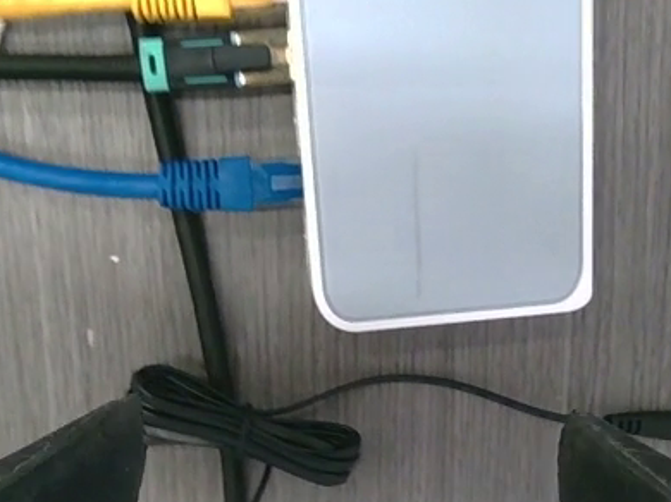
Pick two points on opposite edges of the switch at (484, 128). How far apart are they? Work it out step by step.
Actual span ~ 7.1 cm
Opposite edges: (296, 128), (592, 128)
Span in the image = 592 - 296 = 296 px
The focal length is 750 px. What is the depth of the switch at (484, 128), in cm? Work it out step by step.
Depth = focal length * actual span / span in the image = 750 * 7.1 / 296 = 18.0 cm
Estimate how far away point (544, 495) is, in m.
0.22
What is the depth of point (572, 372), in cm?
21.5
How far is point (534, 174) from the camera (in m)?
0.18
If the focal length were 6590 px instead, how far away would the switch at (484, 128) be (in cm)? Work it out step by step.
Depth = focal length * actual span / span in the image = 6590 * 7.1 / 296 = 158.1 cm
